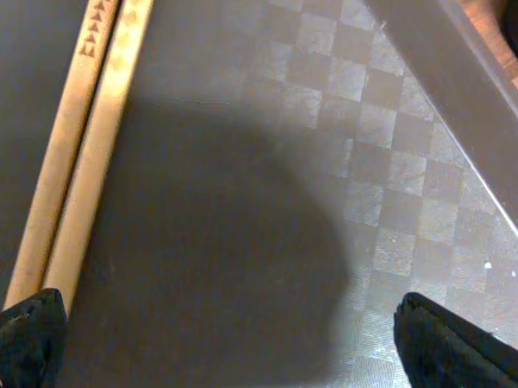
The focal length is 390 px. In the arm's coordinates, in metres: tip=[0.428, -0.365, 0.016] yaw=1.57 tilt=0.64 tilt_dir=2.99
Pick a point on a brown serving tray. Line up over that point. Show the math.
Brown serving tray: pixel (443, 56)
Where the gripper would land: (222, 301)
Error right in the picture ≈ 0.069 m
Error up in the picture ≈ 0.075 m
Picture right, in the arm's axes = (cos(yaw), sin(yaw)) = (cos(1.57), sin(1.57)) = (0.001, 1.000)
Picture up, in the arm's axes = (-sin(yaw), cos(yaw)) = (-1.000, 0.001)
Move = error right * picture right + error up * picture up = 0.069 * (0.001, 1.000) + 0.075 * (-1.000, 0.001) = (-0.075, 0.069) m
Target = tip + move = (0.428, -0.365) + (-0.075, 0.069) = (0.353, -0.296) m
Length of the move = sqrt((-0.075)^2 + 0.069^2) = 0.102 m
Lined up already (within 0.02 m)? 0.102 >= 0.02, so no
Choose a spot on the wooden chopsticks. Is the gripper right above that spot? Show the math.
Wooden chopsticks: pixel (93, 139)
Where the gripper would land: (222, 301)
Error right in the picture ≈ -0.038 m
Error up in the picture ≈ 0.045 m
Picture right, in the arm's axes = (cos(yaw), sin(yaw)) = (cos(1.57), sin(1.57)) = (0.001, 1.000)
Picture up, in the arm's axes = (-sin(yaw), cos(yaw)) = (-1.000, 0.001)
Move = error right * picture right + error up * picture up = -0.038 * (0.001, 1.000) + 0.045 * (-1.000, 0.001) = (-0.045, -0.038) m
Target = tip + move = (0.428, -0.365) + (-0.045, -0.038) = (0.383, -0.403) m
Length of the move = sqrt((-0.045)^2 + (-0.038)^2) = 0.059 m
Lined up (within 0.02 m)? 0.059 >= 0.02, so no
